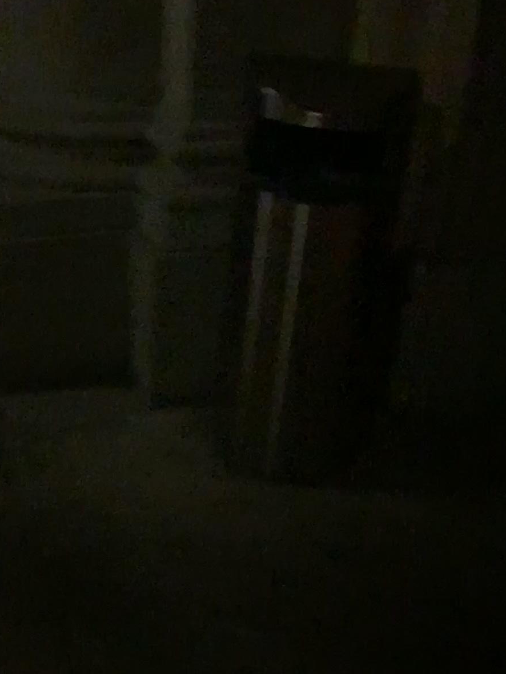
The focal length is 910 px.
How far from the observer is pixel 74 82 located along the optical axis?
2490 mm

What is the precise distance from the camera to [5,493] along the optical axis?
2.27 meters

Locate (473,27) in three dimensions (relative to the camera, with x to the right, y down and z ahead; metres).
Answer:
(0.56, -0.79, 2.34)

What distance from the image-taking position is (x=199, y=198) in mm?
2438

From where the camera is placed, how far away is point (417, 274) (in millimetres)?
2632

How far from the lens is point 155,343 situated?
2.62m

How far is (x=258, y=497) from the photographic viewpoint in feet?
7.75

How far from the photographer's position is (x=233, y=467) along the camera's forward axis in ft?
7.91

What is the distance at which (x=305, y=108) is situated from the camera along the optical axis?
6.59 ft

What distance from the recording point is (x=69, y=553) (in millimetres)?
2109

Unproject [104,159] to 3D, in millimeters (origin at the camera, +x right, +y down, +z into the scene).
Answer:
(-423, -507, 2571)

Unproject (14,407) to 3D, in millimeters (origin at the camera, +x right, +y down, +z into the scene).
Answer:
(-682, 203, 2589)
